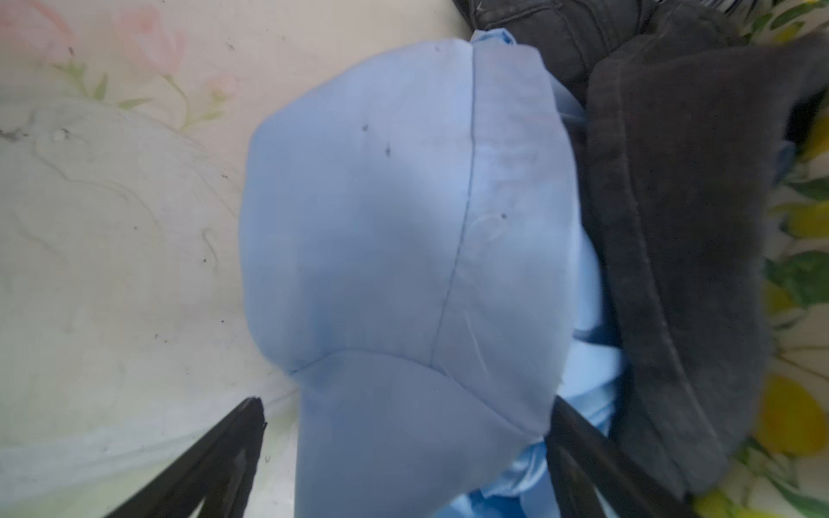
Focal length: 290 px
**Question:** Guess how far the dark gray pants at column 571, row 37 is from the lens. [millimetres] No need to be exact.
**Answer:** 174

